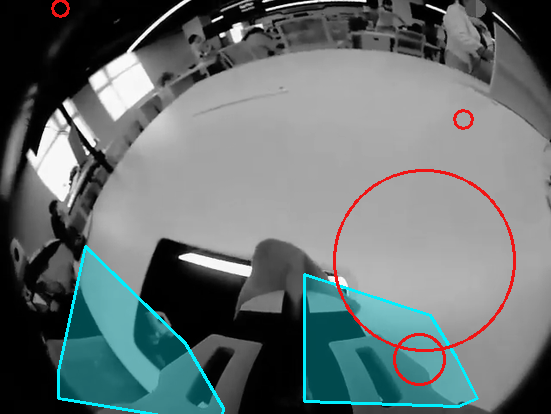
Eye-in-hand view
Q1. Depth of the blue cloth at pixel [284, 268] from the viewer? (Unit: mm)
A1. Looking through the camera, the blue cloth at pixel [284, 268] is about 122 millimetres away.

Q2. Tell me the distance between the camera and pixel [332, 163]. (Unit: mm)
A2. By my estimate, pixel [332, 163] is 200 millimetres from the camera.

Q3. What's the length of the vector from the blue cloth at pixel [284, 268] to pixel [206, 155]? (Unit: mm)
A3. Taking depth into account, the blue cloth at pixel [284, 268] and pixel [206, 155] are 246 millimetres apart.

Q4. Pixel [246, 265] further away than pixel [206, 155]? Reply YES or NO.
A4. NO

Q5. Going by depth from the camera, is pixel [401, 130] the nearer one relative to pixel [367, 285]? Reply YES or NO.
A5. NO

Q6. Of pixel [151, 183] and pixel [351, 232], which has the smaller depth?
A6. Looking at pixel [151, 183] and pixel [351, 232], the camera sits closer to pixel [351, 232].

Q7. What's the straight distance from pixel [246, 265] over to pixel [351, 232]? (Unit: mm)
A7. The vector from pixel [246, 265] to pixel [351, 232] has a length of 98 millimetres.

